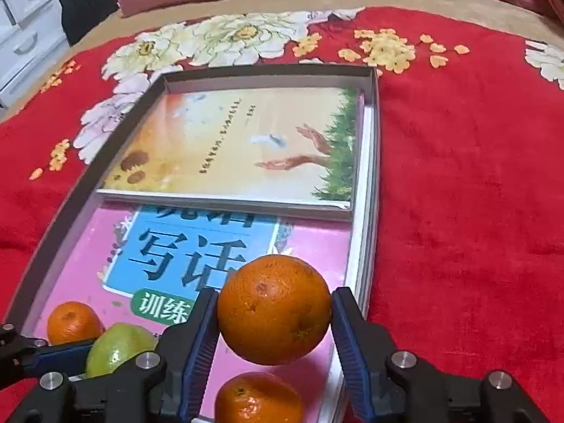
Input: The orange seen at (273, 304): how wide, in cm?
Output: 3.9 cm
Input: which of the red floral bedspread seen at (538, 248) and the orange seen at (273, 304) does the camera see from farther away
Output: the red floral bedspread
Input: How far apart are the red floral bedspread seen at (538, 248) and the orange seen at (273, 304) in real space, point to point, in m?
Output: 0.177 m
